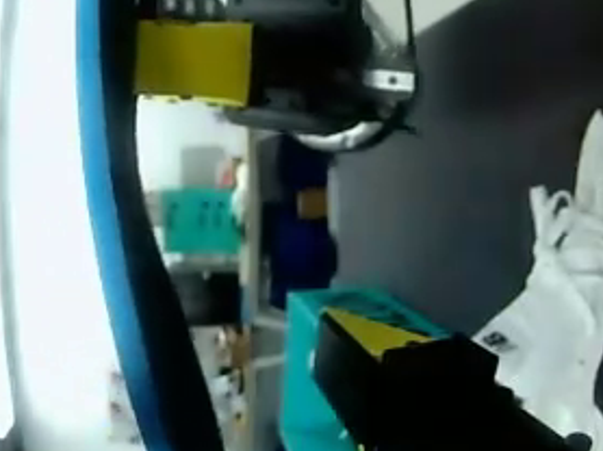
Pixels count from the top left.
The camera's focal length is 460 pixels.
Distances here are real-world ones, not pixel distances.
Can you measure pixel 150,142 to pixel 539,235? Round it.
About 3.02 meters
What distance is pixel 40,356 from the camera at? Round it.
About 3.14 meters
Which is the more distant of pixel 539,235 and pixel 463,22?
Pixel 463,22
What's the depth of pixel 491,298 in this frame? Round it.
About 0.49 meters
How far does pixel 276,393 lie from the point of view of this shot? Round it.
About 3.22 meters
Pixel 276,393 and pixel 40,356: distance? Round it.
About 1.87 meters
In this picture, how far from the camera is pixel 150,142? Round it.
About 3.00 meters
